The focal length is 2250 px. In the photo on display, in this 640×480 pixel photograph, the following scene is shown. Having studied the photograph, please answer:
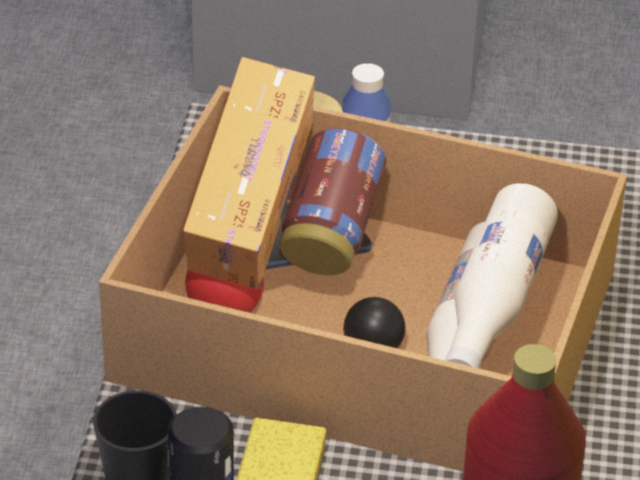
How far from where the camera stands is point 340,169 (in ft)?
6.66

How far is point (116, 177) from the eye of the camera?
3.28 metres

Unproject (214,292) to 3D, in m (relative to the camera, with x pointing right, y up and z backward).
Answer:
(-0.095, -0.047, -2.035)

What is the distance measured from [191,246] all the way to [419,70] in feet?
4.70

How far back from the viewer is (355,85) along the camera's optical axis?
2.19 meters

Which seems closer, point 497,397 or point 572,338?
point 497,397

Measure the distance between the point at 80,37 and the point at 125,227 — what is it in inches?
18.46

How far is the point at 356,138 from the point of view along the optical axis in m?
2.05

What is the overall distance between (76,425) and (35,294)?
0.856 feet

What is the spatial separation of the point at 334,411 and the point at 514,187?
0.917 feet

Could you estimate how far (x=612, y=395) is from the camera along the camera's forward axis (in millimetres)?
2022

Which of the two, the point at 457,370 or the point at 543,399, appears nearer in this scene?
the point at 543,399

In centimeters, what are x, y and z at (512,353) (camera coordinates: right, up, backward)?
(17.6, -10.4, -205.7)

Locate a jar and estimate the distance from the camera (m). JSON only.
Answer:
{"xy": [332, 201], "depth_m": 2.015}

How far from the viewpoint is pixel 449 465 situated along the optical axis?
76.68 inches

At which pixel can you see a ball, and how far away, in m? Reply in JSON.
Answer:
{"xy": [375, 322], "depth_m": 2.010}

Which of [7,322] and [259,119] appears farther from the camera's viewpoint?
[7,322]

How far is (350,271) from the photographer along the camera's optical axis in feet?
7.01

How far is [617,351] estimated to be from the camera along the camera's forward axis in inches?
81.34
